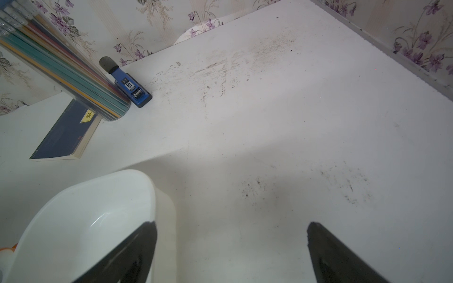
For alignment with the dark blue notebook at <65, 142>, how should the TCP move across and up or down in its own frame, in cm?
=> Move the gripper 34.2 centimeters left and 6.2 centimeters down.
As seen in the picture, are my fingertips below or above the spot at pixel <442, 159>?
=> The fingertips appear below the spot at pixel <442, 159> in the picture.
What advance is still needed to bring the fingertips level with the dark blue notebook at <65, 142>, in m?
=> 0.229 meters in the pointing direction.
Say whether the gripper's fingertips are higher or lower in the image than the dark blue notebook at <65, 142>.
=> The gripper's fingertips are lower in the image.
